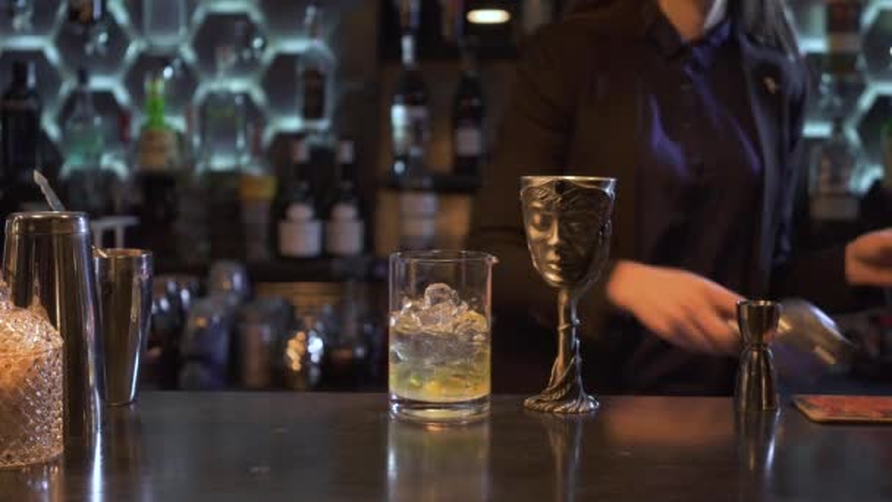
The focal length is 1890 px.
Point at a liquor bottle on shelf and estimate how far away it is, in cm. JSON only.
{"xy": [157, 173], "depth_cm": 309.4}
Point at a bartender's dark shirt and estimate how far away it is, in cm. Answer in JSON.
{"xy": [696, 185], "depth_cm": 217.5}
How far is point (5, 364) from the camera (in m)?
1.501
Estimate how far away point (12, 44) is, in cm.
319.9
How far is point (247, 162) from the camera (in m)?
3.160
